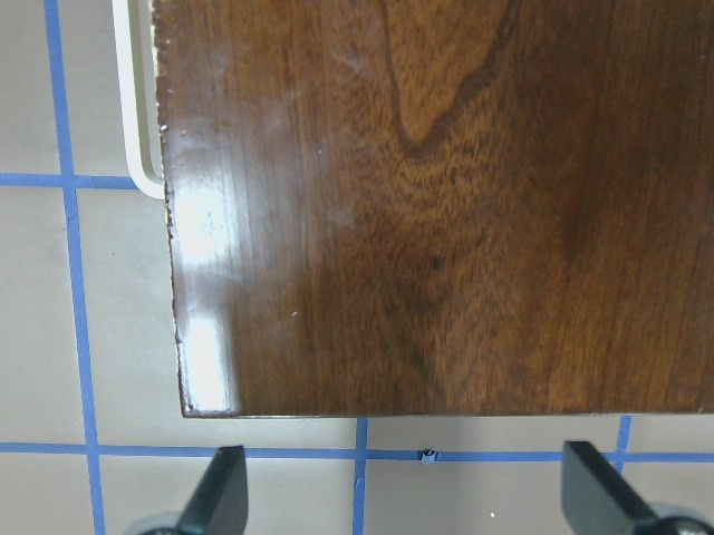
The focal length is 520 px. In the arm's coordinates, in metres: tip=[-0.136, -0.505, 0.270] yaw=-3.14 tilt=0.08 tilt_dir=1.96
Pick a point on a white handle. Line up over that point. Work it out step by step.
White handle: pixel (133, 112)
Where the gripper would land: (383, 365)
Offset right in the image ≈ -0.120 m
Offset up in the image ≈ 0.118 m
Image right, in the arm's axes = (cos(yaw), sin(yaw)) = (cos(-3.14), sin(-3.14)) = (-1.000, -0.002)
Image up, in the arm's axes = (-sin(yaw), cos(yaw)) = (0.002, -1.000)
Move = offset right · image right + offset up · image up = -0.120 · (-1.000, -0.002) + 0.118 · (0.002, -1.000) = (0.120, -0.118) m
Target = tip + move = (-0.136, -0.505) + (0.120, -0.118) = (-0.016, -0.623) m
Length of the move = √(0.120² + (-0.118)²) = 0.168 m
Lined up to begin with (within 0.02 m)? 0.168 ≥ 0.02, so no
